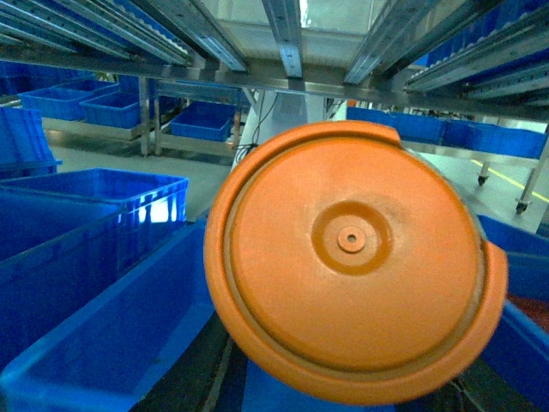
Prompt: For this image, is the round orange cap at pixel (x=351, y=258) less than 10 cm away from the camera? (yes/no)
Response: Yes.

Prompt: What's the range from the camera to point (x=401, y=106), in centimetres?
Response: The z-distance from the camera to point (x=401, y=106) is 91.2 cm.

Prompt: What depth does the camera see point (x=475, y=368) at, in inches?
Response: From the viewpoint of this photo, point (x=475, y=368) is 2.6 in away.

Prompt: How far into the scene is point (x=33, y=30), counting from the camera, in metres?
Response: The range from the camera to point (x=33, y=30) is 0.753 m.

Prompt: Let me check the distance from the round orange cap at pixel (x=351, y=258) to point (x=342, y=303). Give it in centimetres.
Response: Measured in 3D, the distance from the round orange cap at pixel (x=351, y=258) to point (x=342, y=303) is 0.8 cm.

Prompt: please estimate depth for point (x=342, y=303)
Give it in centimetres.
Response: Measured from the camera, point (x=342, y=303) is 6.4 cm away.

